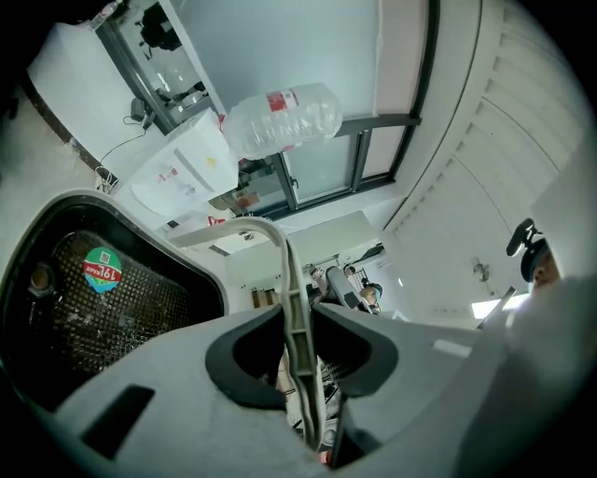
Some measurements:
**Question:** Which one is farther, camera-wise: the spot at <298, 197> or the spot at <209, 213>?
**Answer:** The spot at <298, 197>.

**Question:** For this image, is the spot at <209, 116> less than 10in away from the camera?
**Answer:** No.

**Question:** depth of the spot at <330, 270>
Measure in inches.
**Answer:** 9.5in.

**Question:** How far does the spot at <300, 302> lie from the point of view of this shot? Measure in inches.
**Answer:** 3.9in.

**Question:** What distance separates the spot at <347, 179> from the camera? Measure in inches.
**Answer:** 65.9in.

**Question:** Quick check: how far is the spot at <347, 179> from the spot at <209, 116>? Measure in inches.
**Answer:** 64.1in.

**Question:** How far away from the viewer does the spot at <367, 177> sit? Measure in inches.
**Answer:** 70.4in.

